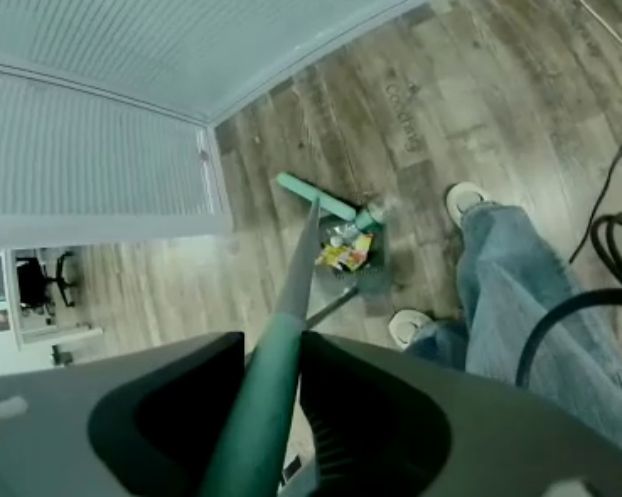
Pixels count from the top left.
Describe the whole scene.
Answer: A gripper holds a long pole with a green section, seen from above and pointing down towards a small pile of colourful litter. A person in jeans and light shoes stands to the right, near some black cables. Pale panels with horizontal slats line the upper left, and dark office-like furniture is visible further away.
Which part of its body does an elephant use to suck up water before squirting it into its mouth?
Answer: An elephant uses its trunk.
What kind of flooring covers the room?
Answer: The floor has a wood-look plank surface in greyish-brown tones.
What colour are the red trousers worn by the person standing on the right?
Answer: The trousers aren't red; they are blue and look like denim.
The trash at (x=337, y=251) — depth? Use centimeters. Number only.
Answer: 73.6
